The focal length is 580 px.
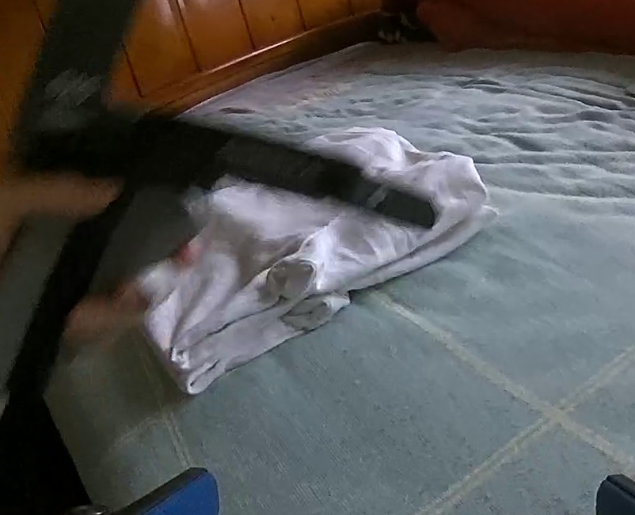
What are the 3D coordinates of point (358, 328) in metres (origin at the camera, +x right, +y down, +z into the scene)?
(0.023, 0.041, 0.337)

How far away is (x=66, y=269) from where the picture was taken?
0.764 ft

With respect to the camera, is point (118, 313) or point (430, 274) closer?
point (118, 313)

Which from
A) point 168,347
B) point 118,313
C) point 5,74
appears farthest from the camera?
point 5,74

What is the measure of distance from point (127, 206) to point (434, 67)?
0.760 metres

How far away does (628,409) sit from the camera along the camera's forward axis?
0.231m

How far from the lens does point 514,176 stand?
467mm

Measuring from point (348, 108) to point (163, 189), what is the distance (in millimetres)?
583

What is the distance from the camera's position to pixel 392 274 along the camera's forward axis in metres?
0.367

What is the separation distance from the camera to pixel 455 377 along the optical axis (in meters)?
0.282

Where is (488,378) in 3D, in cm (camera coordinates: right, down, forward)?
(8.3, 5.8, 27.4)

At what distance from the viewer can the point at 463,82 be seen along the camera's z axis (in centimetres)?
76.5

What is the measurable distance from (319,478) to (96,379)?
0.668 ft

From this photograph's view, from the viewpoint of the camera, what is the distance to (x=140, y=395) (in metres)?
0.347

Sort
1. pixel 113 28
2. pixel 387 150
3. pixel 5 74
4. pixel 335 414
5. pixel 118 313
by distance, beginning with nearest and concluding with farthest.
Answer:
pixel 113 28
pixel 118 313
pixel 335 414
pixel 387 150
pixel 5 74

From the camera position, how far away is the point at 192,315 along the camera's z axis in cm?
37.2

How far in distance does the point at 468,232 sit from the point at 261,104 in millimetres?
633

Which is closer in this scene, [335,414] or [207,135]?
[207,135]

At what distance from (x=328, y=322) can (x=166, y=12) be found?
2.996ft

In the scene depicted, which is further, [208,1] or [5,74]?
[208,1]

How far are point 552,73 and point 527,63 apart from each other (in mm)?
77

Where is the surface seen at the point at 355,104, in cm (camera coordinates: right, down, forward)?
(4.7, -20.9, 79.0)

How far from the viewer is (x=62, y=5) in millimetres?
193
